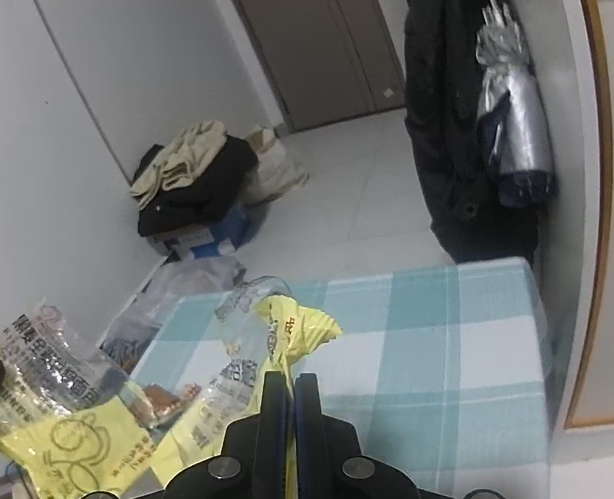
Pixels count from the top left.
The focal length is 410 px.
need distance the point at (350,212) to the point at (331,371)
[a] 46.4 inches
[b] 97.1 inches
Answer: [a]
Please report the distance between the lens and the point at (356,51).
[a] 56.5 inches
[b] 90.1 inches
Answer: [b]
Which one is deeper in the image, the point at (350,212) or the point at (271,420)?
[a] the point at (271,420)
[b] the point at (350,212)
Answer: [b]
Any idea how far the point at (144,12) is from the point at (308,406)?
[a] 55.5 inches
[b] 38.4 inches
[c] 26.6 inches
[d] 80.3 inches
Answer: [d]
